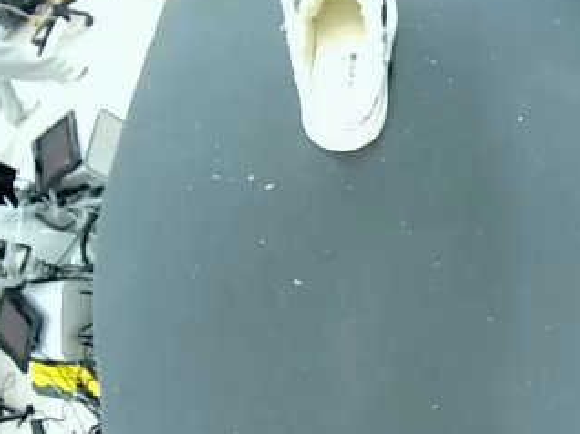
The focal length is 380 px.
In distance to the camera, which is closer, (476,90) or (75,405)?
(476,90)

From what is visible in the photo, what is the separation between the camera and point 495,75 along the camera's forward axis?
349mm

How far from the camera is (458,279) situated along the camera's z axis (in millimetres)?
301

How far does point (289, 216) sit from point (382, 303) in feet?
0.384

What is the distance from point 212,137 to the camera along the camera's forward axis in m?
0.407

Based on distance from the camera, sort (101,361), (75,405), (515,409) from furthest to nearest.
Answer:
(75,405) → (101,361) → (515,409)

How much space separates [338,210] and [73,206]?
1.186 metres

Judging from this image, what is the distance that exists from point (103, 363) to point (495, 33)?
57.3cm

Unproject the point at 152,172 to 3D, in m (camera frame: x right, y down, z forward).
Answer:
(-0.157, -0.058, 0.418)

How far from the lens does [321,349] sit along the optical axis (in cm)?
31.5

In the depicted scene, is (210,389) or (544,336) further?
(210,389)

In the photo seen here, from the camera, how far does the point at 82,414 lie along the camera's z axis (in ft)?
3.961

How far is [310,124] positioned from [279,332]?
0.645 ft

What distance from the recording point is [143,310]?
14.71 inches

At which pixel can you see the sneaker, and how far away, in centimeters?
[340, 46], 38.2 centimeters

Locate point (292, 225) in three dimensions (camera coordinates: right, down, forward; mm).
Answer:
(3, 8, 353)

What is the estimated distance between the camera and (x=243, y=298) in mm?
346

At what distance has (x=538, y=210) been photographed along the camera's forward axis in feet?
0.981
